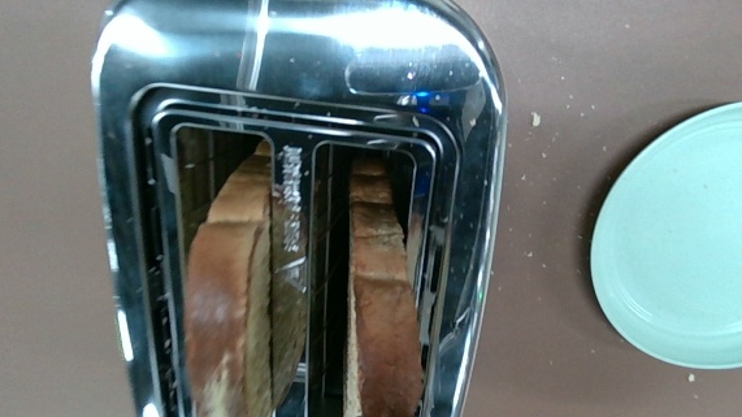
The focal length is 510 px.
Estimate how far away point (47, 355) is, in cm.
44.5
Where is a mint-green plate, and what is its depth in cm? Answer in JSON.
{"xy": [712, 235], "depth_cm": 36.2}
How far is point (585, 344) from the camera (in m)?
0.41
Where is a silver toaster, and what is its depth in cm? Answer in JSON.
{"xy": [328, 61], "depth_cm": 16.6}
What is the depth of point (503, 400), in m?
0.43
